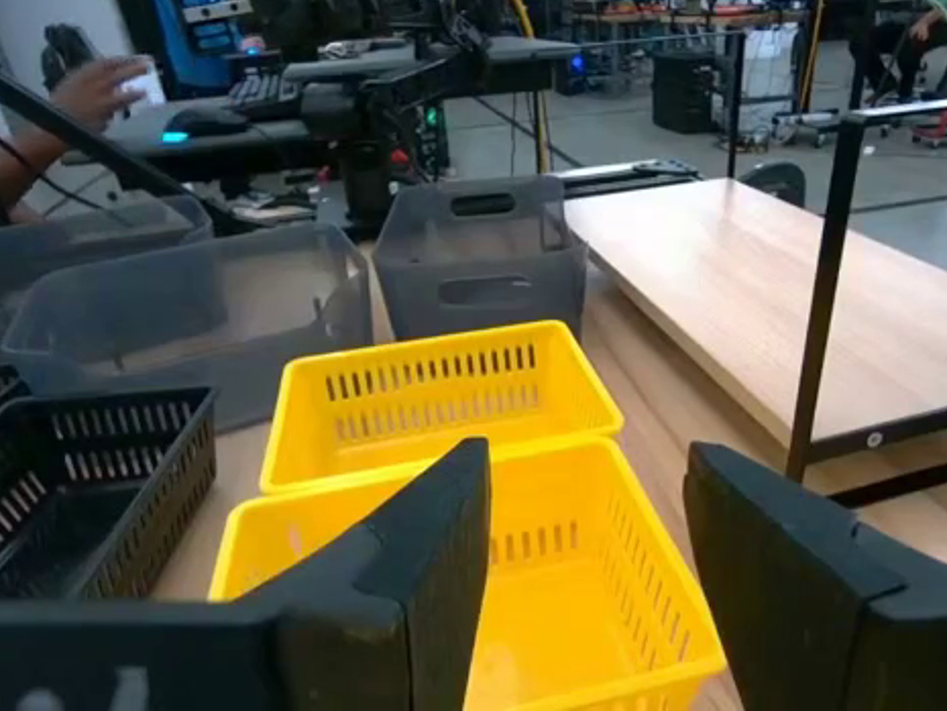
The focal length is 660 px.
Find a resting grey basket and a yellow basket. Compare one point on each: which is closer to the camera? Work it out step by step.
Resting grey basket: pixel (459, 282), depth: about 41.5 cm
Yellow basket: pixel (599, 640), depth: about 25.6 cm
Compare the depths: 25.6 < 41.5
Closer to the camera: yellow basket
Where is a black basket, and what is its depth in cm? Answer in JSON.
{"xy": [41, 516], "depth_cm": 33.8}
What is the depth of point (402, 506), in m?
0.078
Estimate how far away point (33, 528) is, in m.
0.331
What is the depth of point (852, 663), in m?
0.061
